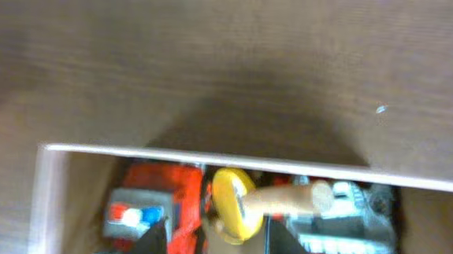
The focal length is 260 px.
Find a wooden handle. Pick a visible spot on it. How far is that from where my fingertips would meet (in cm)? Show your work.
Where the fingertips would meet: pixel (209, 234), depth ~ 9.5 cm
Wooden handle: pixel (305, 199), depth ~ 11.6 cm
Forward = object depth - fingertip depth = 11.6 - 9.5 = 2.1 cm
Right of the fingertips ~ 4.4 cm
Down from the fingertips ~ -0.8 cm
Distance = sqrt(forward**2 + right**2 + down**2) = sqrt(2.1**2 + 4.4**2 + (-0.8)**2) = 4.9 cm
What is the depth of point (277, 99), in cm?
20.6
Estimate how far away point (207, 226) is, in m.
0.21
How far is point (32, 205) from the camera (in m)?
0.25
